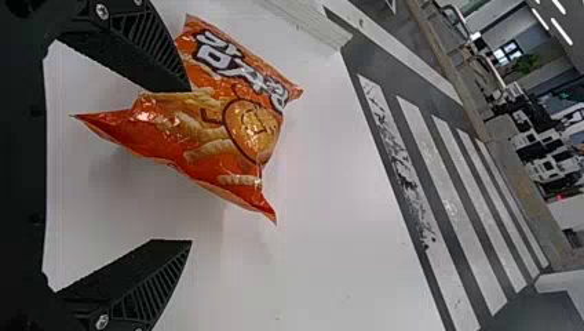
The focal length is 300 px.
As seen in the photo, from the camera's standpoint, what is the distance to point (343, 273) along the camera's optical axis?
0.377 metres

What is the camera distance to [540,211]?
5.868 m

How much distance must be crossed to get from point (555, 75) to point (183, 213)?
14599 mm

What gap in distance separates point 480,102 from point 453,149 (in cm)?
360.5

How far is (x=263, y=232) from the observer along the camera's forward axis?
1.061ft

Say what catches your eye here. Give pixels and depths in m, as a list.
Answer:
- orange bag [226, 131]: 0.248 m

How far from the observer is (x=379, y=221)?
0.485 m

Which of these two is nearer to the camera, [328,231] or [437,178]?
[328,231]

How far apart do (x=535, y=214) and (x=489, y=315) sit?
4.384m

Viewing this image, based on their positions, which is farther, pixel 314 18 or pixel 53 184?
pixel 314 18

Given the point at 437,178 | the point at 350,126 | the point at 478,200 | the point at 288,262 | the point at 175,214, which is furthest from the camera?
the point at 478,200

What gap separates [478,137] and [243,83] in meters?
6.255

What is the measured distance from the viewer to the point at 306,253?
35.1cm

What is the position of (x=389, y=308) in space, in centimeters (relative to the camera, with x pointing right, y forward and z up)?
(12.6, 40.5, -19.6)

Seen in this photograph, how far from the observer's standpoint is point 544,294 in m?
3.798

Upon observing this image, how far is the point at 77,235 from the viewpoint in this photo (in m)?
0.213

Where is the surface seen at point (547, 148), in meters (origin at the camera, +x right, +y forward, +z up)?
(6.316, 7.466, 0.402)

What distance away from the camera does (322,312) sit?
327 millimetres
